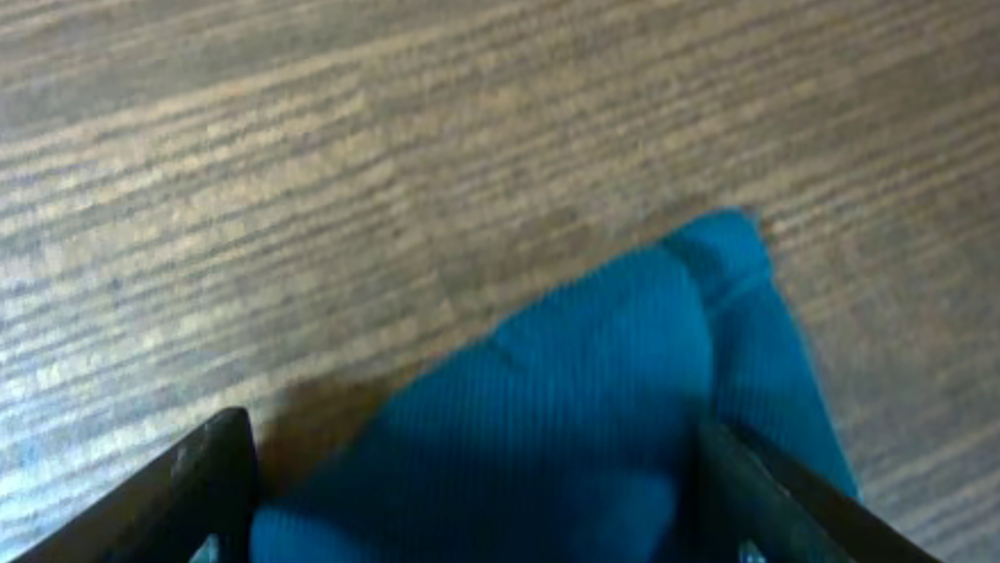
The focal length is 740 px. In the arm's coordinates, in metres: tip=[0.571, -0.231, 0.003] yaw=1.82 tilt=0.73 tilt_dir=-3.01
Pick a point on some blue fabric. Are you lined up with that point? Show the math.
Blue fabric: pixel (506, 484)
Going straight down, the gripper lands at: (489, 445)
Error right in the image ~ 0.003 m
Error up in the image ~ -0.005 m
Image right, in the arm's axes = (cos(yaw), sin(yaw)) = (cos(1.82), sin(1.82)) = (-0.247, 0.969)
Image up, in the arm's axes = (-sin(yaw), cos(yaw)) = (-0.969, -0.247)
Move = error right * image right + error up * image up = 0.003 * (-0.247, 0.969) + (-0.005) * (-0.969, -0.247) = (0.004, 0.004) m
Goal = tip + move = (0.571, -0.231) + (0.004, 0.004) = (0.575, -0.227) m
Length of the move = sqrt(0.004**2 + 0.004**2) = 0.006 m
Lined up (within 0.02 m)? 0.006 < 0.02, so yes
